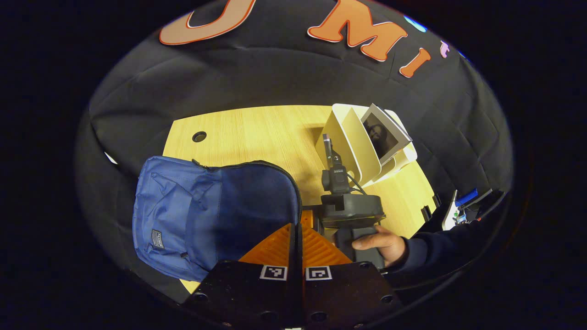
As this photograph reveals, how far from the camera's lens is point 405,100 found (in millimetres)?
629

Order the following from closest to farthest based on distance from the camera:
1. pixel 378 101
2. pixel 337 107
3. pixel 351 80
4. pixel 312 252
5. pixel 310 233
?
pixel 312 252 → pixel 310 233 → pixel 337 107 → pixel 351 80 → pixel 378 101

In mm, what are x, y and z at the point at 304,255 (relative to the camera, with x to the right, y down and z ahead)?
(9, 67, 84)

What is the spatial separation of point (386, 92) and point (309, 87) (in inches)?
17.46

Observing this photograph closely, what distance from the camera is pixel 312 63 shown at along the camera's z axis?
384mm

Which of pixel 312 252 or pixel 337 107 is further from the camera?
pixel 337 107

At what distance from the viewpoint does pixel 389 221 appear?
1.329ft

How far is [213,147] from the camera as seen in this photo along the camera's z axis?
434 millimetres

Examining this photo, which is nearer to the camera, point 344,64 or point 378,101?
point 344,64

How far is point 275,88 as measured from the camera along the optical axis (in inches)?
19.27

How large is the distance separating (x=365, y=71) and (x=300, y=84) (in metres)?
0.30

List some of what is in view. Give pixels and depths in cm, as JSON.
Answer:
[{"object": "light wooden table", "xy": [257, 133], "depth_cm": 50.5}]

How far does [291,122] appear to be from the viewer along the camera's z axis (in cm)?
57.5

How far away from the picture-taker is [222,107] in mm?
504

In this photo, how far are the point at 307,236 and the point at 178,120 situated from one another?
674mm

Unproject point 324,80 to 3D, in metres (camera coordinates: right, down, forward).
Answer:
(0.133, -0.417, 0.491)

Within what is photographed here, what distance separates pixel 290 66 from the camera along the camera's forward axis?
38.7 cm

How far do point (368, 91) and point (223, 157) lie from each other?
0.74 m
